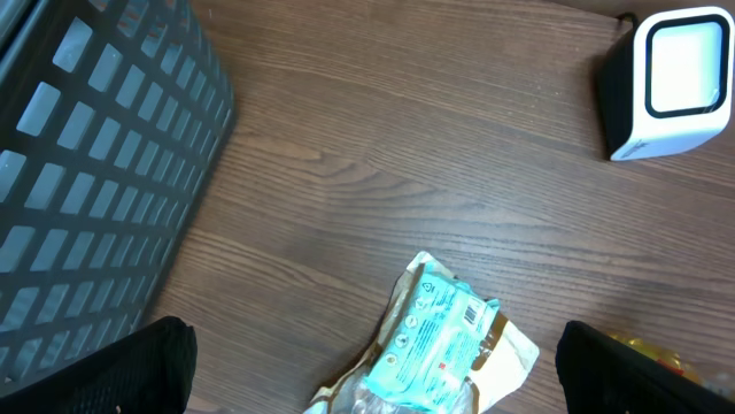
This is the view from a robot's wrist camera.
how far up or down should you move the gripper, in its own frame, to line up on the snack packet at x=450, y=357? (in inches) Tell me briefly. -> It's 7.6 inches down.
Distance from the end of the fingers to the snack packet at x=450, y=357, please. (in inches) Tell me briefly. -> About 10.5 inches straight-line.
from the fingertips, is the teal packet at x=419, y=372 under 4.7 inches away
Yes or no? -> No.
